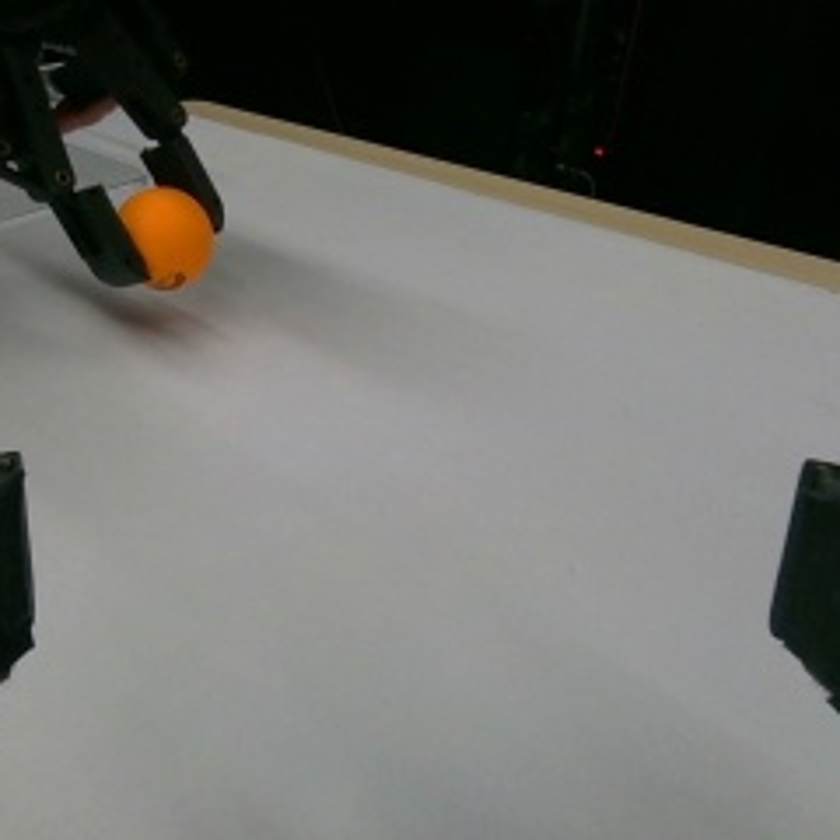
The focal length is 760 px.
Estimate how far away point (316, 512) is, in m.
0.237
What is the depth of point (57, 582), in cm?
21.5
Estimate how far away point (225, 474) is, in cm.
25.3
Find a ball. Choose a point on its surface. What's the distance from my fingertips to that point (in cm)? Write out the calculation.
Where the fingertips would meet: pixel (384, 463), depth ≈ 11.2 cm
Ball: pixel (166, 236), depth ≈ 28.9 cm
Forward = object depth − fingertip depth = 28.9 − 11.2 = 17.7 cm
Right of the fingertips ≈ -6.9 cm
Down from the fingertips ≈ -7.6 cm
Total distance = √(forward² + right² + down²) = √(17.7² + (-6.9)² + (-7.6)²) = 20.5 cm
